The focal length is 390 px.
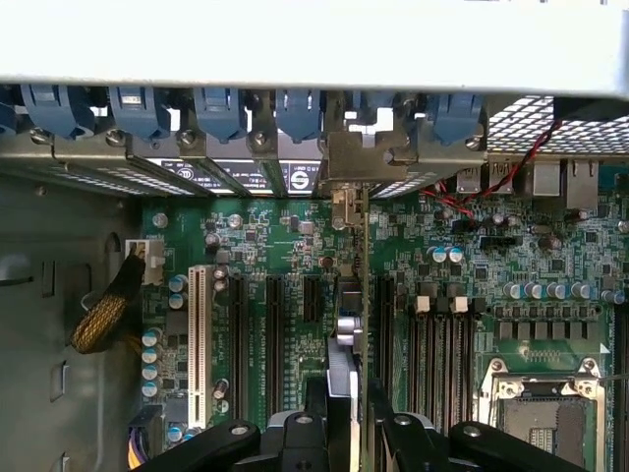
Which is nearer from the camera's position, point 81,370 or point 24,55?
point 24,55

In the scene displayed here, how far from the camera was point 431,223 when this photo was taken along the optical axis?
222 mm

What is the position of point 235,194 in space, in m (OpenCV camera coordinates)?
(-0.042, -0.025, 0.210)

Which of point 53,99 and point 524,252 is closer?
point 53,99

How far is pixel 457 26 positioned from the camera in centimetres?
6.8

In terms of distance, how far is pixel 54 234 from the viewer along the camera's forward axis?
0.496 feet

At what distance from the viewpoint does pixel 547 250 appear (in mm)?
225

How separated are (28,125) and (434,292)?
196 millimetres

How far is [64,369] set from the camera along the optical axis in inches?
6.22

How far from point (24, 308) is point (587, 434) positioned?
0.293 meters

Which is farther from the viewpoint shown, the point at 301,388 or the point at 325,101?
the point at 301,388

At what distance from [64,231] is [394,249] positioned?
162mm

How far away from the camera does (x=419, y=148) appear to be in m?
0.110

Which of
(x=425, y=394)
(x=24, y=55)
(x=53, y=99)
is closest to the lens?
(x=24, y=55)

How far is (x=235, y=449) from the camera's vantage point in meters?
0.083

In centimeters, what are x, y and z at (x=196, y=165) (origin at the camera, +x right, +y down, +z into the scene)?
(-3.8, -2.4, 12.4)

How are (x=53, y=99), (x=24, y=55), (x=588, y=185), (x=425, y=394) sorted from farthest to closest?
(x=425, y=394) → (x=588, y=185) → (x=53, y=99) → (x=24, y=55)

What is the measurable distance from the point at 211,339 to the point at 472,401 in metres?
0.153

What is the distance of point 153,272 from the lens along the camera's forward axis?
20.4 cm

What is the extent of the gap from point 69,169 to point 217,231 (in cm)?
10.2

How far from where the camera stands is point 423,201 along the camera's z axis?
22.2cm

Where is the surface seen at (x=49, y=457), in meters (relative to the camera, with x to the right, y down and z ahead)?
(-0.103, 0.085, 0.149)

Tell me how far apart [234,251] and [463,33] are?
0.172 m
